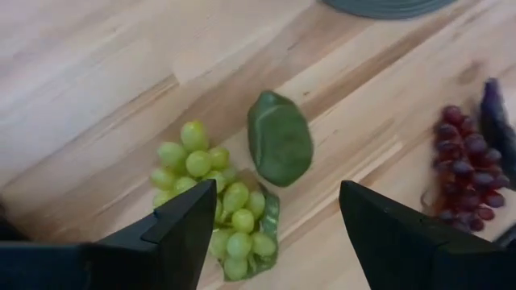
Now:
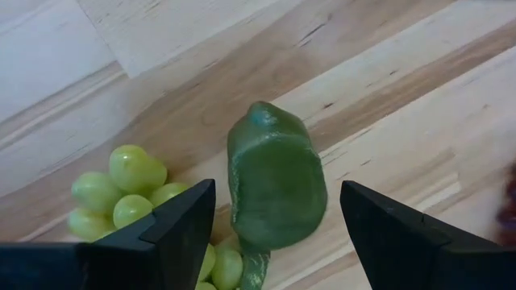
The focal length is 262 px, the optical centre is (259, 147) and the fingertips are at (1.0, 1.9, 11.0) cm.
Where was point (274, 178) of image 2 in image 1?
[282, 132]
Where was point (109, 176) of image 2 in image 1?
[179, 142]
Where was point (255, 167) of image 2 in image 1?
[269, 126]
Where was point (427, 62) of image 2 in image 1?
[363, 62]
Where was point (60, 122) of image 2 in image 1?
[138, 116]
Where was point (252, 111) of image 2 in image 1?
[262, 95]
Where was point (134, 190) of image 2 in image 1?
[198, 148]
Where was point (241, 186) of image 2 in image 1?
[262, 139]
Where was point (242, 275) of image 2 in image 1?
[265, 206]
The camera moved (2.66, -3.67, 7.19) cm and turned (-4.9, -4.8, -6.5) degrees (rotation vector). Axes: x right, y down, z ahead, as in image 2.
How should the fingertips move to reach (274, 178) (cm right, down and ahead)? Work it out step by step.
Match in image 1: (282, 132)
Lens distortion: small
Without the rotation = (282, 132) rotated by (4.9, 4.8, 6.5) degrees = (307, 113)
Parallax in y = 113 - 178 = -65 px
Pixels from centre = 113 - 147 = -34 px
Depth = (focal length * move down - pixels from centre * move ahead) / parallax = (262 * (-3.67) - (-34) * 7.19) / (-65) = (-961.54 - (-244.46)) / (-65) = -717.08 / (-65) = 11.0 cm
Right of the camera = (x - centre x) * depth / focal length = (274 - 259) * 11.0 / 262 = 0.6 cm
Down from the camera = (y - centre y) * depth / focal length = (178 - 147) * 11.0 / 262 = 1.3 cm
Offset = (right, down, depth) - fingertips = (0.6, 1.3, 11.0) - (1.0, 1.9, 11.0) = (-0.4, -0.6, 0.0) cm
Between the fingers? yes
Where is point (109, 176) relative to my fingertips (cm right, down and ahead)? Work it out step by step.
Match in image 1: (179, 142)
Lens distortion: small
Without the rotation = (179, 142) rotated by (4.9, 4.8, 6.5) degrees = (204, 112)
Parallax in x = 204 - 109 = 95 px
Pixels from centre = 204 - 259 = -55 px
Depth = (focal length * move right - pixels from centre * move ahead) / parallax = (262 * 2.66 - (-55) * 7.19) / 95 = (696.92 - (-395.45)) / 95 = 1092.37 / 95 = 11.5 cm
Right of the camera = (x - centre x) * depth / focal length = (109 - 259) * 11.5 / 262 = -6.6 cm
Down from the camera = (y - centre y) * depth / focal length = (176 - 147) * 11.5 / 262 = 1.3 cm
Offset = (right, down, depth) - fingertips = (-6.6, 1.3, 11.5) - (1.0, 1.9, 11.0) = (-7.6, -0.6, 0.5) cm
Between the fingers? no
